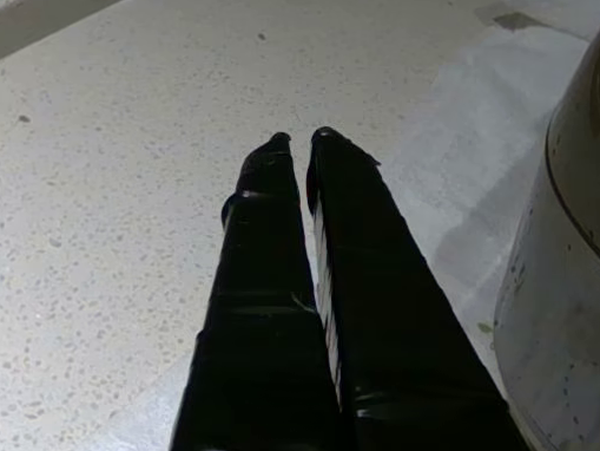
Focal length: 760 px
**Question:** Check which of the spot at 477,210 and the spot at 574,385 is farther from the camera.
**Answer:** spot at 477,210

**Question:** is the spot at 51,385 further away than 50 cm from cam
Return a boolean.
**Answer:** false

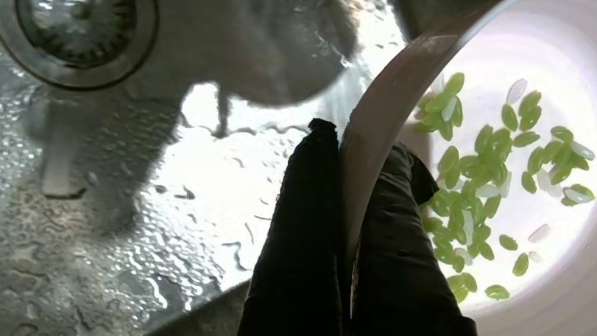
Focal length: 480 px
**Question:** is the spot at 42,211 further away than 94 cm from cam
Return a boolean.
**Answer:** false

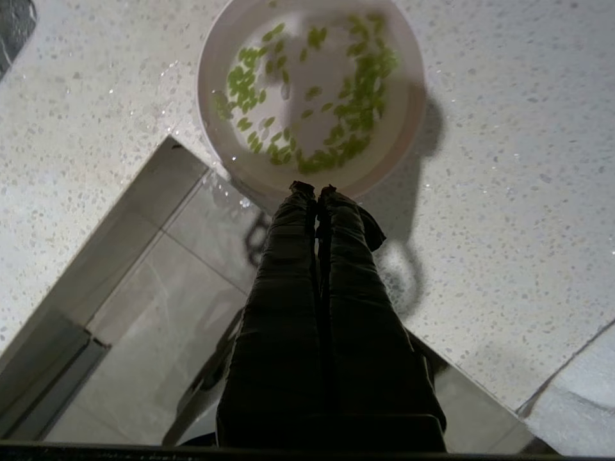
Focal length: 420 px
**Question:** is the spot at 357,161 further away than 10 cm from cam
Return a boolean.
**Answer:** true

